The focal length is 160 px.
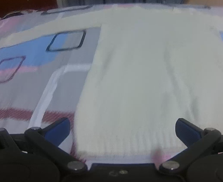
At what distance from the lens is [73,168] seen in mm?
61

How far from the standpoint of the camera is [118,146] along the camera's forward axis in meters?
0.212

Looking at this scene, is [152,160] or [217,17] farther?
[217,17]

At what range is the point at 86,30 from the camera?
0.475m

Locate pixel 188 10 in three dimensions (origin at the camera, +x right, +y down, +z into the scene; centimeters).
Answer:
(31.4, -32.7, 55.6)

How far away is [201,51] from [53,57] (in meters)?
0.370

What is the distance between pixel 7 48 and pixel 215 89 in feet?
1.980

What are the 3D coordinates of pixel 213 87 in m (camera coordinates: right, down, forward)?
(0.191, -0.004, 0.265)

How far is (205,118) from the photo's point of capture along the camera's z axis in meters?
0.223

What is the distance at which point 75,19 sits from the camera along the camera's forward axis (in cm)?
54.0

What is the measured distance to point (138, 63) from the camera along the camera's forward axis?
0.334 m

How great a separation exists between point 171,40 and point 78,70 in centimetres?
24.7

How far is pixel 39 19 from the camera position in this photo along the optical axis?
606 millimetres

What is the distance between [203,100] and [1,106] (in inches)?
15.41

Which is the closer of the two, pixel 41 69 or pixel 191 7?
pixel 41 69

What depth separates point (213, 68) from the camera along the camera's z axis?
0.300m

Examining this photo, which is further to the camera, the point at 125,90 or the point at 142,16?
the point at 142,16
